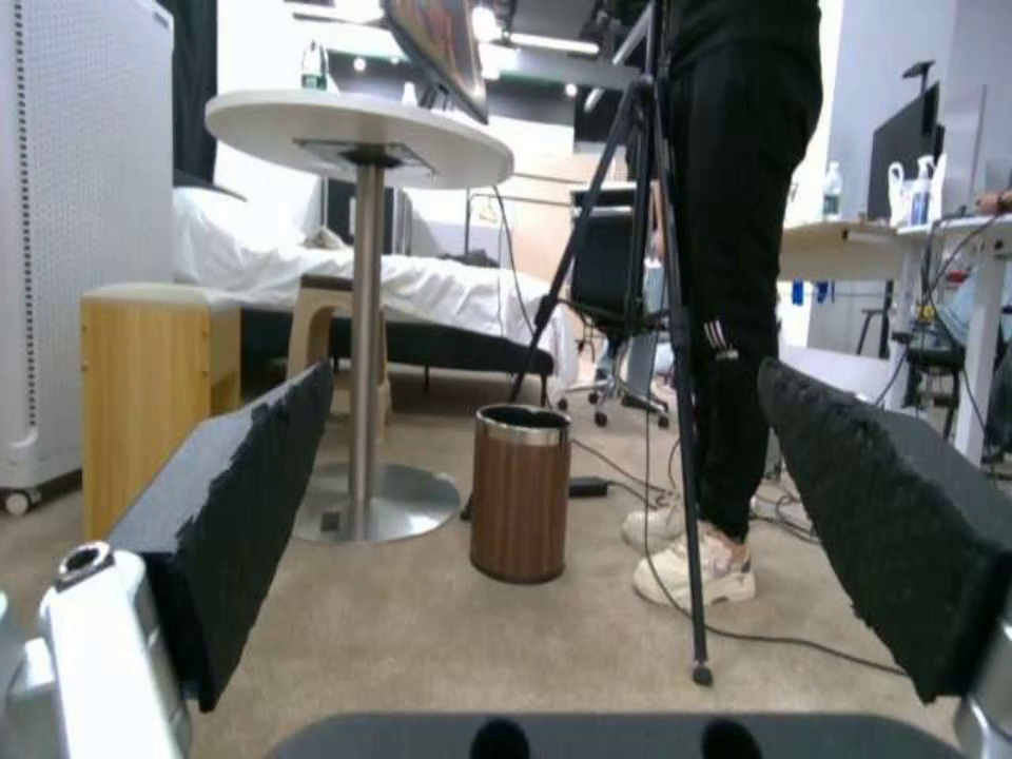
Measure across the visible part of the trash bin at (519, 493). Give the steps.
True size ≈ 20.2 cm
Opposite edges: (472, 491), (566, 496)
Apparent size = √((566 − 472)² + (496 − 491)²) = 94 px
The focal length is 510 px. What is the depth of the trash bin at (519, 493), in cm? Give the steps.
Distance = focal length × true size ÷ apparent size = 510 × 20.2 ÷ 94 = 109.6 cm
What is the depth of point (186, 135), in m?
2.726
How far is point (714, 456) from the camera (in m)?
1.087
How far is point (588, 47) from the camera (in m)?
6.158
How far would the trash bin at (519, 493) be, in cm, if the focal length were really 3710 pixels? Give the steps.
Distance = focal length × true size ÷ apparent size = 3710 × 20.2 ÷ 94 = 797.3 cm
